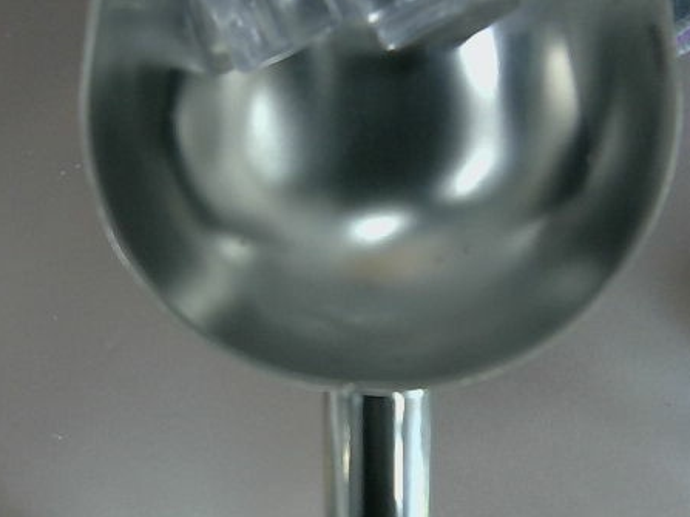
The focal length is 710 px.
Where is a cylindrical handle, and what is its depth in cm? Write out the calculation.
Location: (375, 432)
Edges: (329, 510), (428, 510)
Span in the image = 428 - 329 = 99 px
True span: about 1.7 cm
Distance from the camera = focal length * true span / span in the image = 710 * 1.7 / 99 = 12.2 cm
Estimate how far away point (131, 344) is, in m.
0.390
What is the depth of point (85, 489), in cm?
45.7
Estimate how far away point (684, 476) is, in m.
0.469
